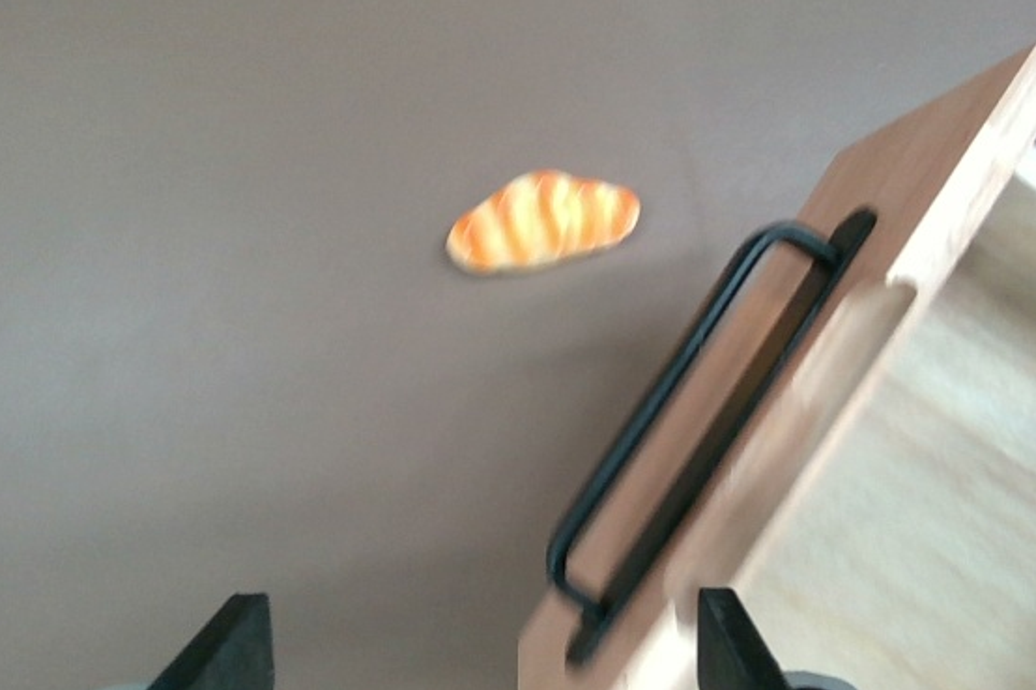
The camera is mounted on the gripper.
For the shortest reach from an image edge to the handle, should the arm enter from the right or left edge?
right
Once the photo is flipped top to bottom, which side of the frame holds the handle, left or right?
right
